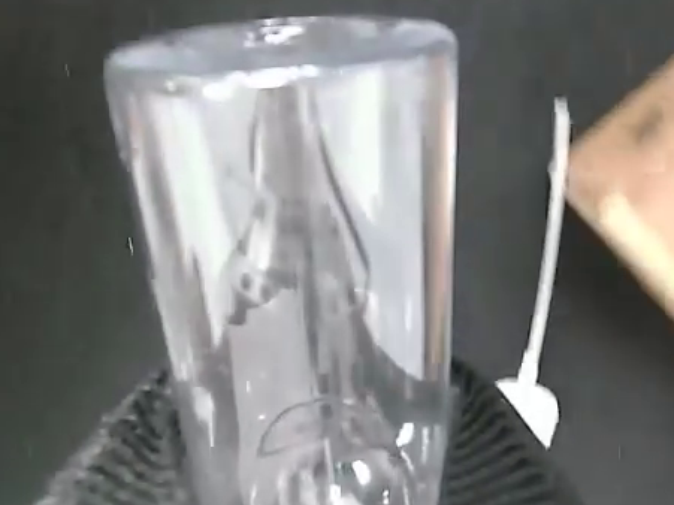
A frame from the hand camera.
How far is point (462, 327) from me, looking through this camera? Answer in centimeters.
23.5
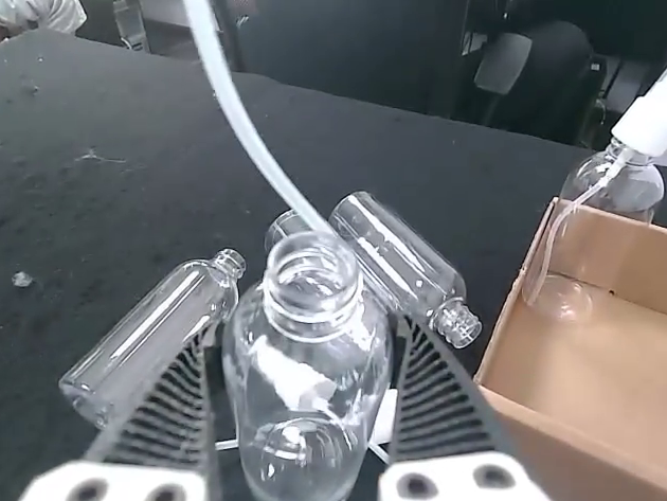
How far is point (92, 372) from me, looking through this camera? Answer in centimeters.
21.2
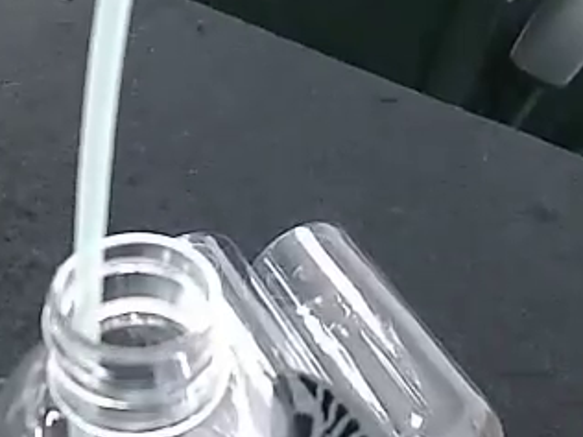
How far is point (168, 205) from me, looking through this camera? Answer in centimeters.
32.7
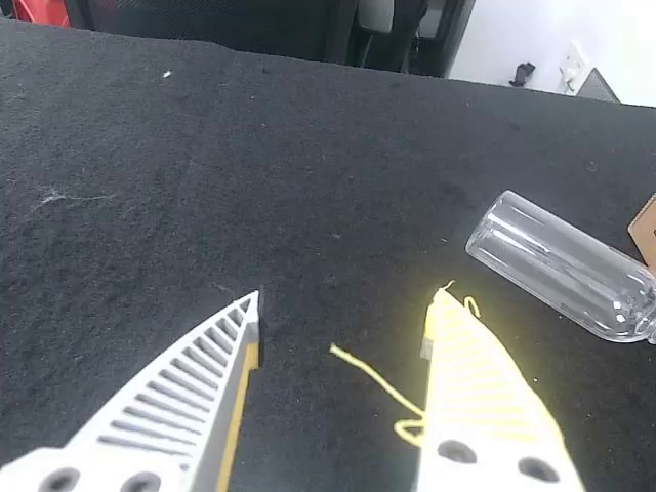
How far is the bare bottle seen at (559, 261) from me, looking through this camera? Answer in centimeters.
24.5
